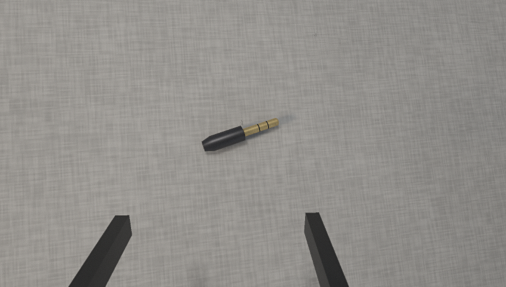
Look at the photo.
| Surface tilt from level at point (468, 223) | 0° |
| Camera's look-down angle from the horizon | 78° |
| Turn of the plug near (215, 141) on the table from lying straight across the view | 20° |
